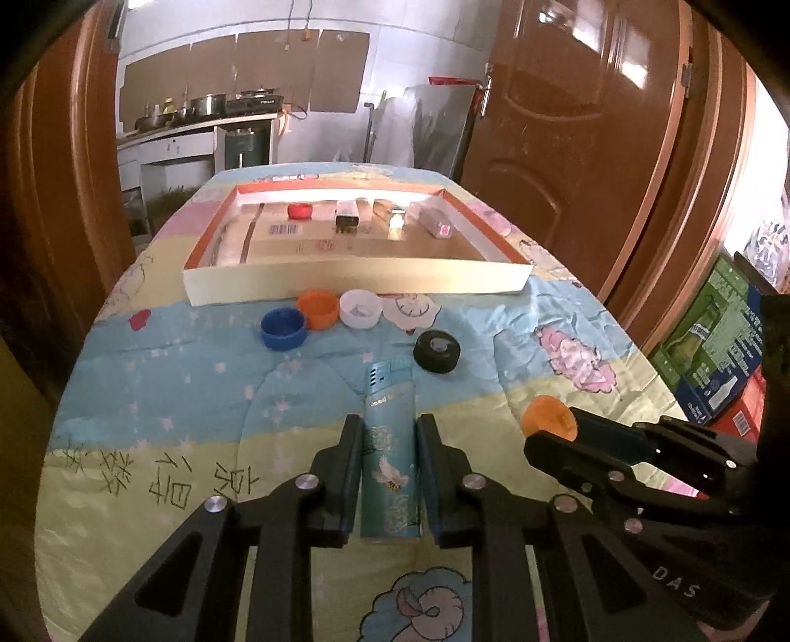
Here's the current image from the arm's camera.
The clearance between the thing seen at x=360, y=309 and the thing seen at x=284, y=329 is 2.4 cm.
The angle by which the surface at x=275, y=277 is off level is 89°.
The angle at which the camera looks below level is 40°.
